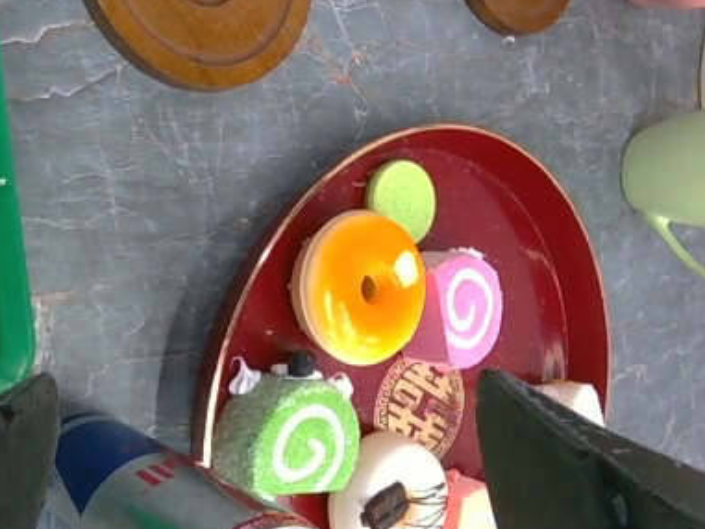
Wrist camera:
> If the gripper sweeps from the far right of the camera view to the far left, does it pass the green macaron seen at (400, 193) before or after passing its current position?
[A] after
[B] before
B
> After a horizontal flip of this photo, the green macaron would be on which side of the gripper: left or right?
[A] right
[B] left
B
